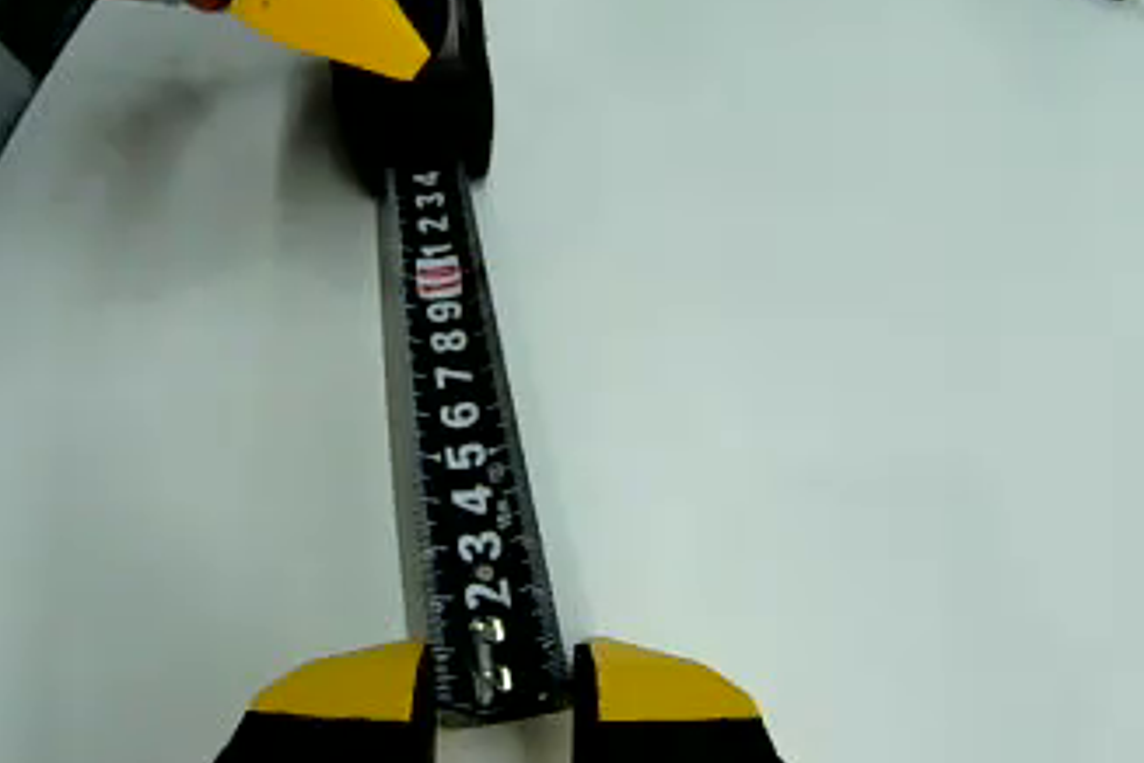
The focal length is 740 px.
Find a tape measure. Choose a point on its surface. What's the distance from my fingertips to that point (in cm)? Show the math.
Where the fingertips would meet: at (528, 612), depth ≈ 12.5 cm
Tape measure: at (470, 512), depth ≈ 13.1 cm
Ahead = object depth - fingertip depth = 13.1 - 12.5 = 0.6 cm
Right of the fingertips ≈ -1.1 cm
Down from the fingertips ≈ -1.8 cm
Distance = √(ahead² + right² + down²) = √(0.6² + (-1.1)² + (-1.8)²) = 2.2 cm
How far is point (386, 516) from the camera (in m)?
0.146
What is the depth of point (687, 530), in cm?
14.0
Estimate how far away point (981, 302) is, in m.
0.170
